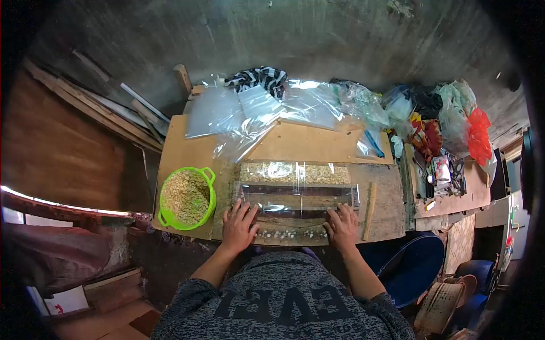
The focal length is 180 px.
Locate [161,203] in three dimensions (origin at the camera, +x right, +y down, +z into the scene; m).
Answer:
(-0.362, 0.117, 0.515)

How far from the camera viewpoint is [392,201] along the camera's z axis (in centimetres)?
55.2

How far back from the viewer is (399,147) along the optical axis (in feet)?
2.10

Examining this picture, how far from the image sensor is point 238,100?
2.404 feet

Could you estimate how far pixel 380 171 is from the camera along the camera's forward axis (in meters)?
0.59

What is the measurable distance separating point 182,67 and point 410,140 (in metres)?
1.13

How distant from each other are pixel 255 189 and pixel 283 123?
29.5 cm

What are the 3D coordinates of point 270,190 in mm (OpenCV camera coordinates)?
(10, 71, 589)

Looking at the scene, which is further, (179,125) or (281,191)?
(179,125)

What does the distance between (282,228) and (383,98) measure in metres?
0.78

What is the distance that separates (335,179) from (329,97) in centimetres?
39.3

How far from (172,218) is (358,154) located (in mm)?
741

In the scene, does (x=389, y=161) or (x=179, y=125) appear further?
(x=179, y=125)

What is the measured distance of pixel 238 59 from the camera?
25.44 inches

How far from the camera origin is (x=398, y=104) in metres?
0.62

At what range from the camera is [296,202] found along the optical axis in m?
0.56

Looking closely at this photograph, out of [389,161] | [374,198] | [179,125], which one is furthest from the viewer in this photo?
[179,125]

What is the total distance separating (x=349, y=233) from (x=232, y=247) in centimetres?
33.6

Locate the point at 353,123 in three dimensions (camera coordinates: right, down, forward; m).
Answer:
(0.376, -0.203, 0.676)

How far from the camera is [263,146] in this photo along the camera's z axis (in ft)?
2.17

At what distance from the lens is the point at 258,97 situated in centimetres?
72.6

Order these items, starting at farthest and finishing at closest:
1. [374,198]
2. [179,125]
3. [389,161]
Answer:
[179,125] → [389,161] → [374,198]
